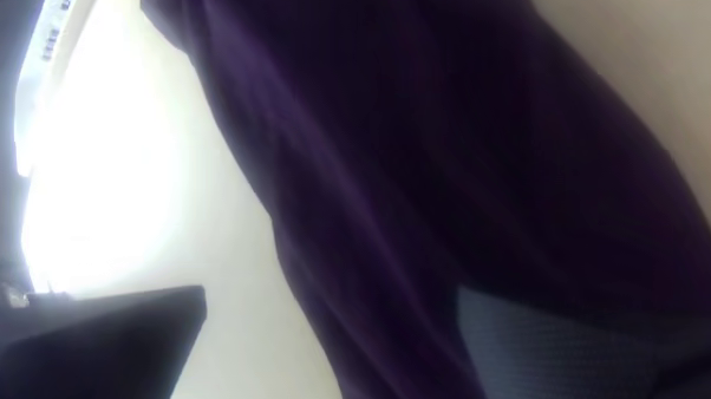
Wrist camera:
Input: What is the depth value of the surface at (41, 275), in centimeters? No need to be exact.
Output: About 45 cm
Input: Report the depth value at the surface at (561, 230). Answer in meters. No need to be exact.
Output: About 0.13 m
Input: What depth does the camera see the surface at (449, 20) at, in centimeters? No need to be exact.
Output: About 15 cm
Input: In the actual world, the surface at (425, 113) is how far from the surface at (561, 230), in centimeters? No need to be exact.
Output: About 6 cm
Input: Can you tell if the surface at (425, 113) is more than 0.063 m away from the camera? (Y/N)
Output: Y
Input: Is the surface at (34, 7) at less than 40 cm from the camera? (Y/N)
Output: N
